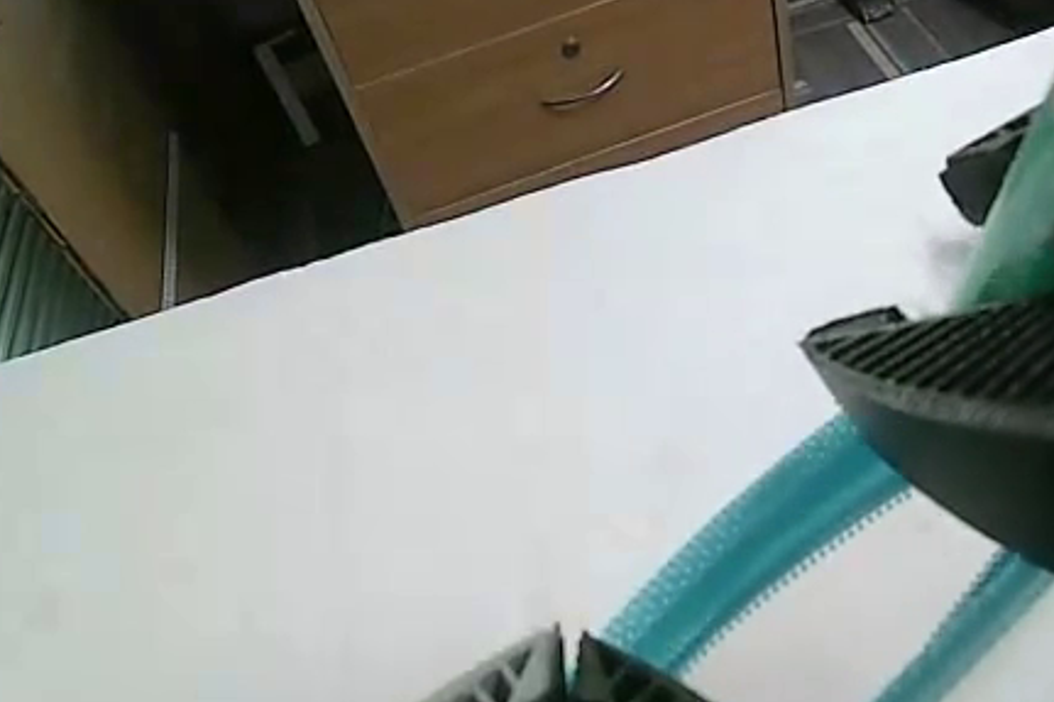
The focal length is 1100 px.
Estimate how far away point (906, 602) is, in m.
0.423
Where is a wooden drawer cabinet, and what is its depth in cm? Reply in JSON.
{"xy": [529, 18], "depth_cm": 157.2}
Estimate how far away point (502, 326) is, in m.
0.583
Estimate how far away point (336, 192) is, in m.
2.454
